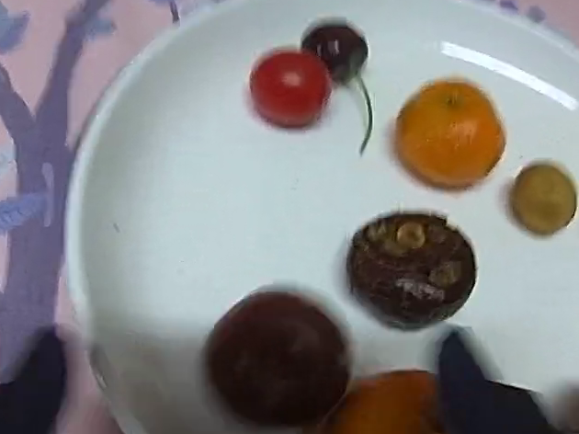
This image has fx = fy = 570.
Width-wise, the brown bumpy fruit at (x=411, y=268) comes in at 4.0 cm.
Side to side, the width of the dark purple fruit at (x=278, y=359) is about 3.6 cm.
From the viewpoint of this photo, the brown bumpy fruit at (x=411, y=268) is 16.5 cm away.
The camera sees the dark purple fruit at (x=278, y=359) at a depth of 13.0 cm.
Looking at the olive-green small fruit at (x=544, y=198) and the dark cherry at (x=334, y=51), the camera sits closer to the olive-green small fruit.
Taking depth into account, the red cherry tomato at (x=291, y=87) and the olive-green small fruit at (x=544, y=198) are 10.4 cm apart.
